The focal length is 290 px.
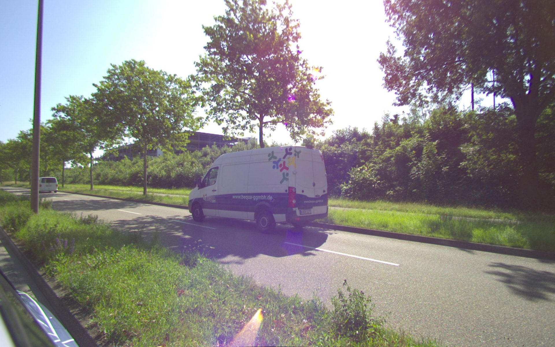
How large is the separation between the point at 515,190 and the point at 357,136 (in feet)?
51.0

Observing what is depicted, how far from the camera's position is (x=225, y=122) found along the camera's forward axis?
1698 cm

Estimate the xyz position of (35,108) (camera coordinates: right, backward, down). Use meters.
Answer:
(-8.22, -9.98, -2.15)

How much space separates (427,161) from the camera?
66.6 feet

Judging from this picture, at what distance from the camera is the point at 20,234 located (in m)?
6.38

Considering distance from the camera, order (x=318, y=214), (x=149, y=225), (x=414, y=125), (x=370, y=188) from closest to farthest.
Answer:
1. (x=318, y=214)
2. (x=149, y=225)
3. (x=370, y=188)
4. (x=414, y=125)

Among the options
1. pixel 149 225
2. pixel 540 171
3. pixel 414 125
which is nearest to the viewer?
pixel 149 225

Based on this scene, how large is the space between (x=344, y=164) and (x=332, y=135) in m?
22.3

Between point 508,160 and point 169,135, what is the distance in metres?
22.4

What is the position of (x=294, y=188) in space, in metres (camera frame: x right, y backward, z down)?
(0.58, -8.05, 0.45)

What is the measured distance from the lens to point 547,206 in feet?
49.1

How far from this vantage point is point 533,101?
51.7 feet

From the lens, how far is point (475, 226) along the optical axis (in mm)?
8472

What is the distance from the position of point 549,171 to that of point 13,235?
79.8ft

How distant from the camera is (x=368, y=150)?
28.3 m

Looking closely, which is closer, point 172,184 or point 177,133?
point 177,133

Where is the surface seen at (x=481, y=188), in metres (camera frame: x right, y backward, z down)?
(13.07, -18.10, 0.95)

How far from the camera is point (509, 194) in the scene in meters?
16.4

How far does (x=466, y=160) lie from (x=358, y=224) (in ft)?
38.1

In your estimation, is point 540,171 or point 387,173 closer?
point 540,171

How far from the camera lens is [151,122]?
22093 millimetres

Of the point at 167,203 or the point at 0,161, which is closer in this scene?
the point at 167,203

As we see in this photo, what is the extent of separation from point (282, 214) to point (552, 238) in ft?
21.7
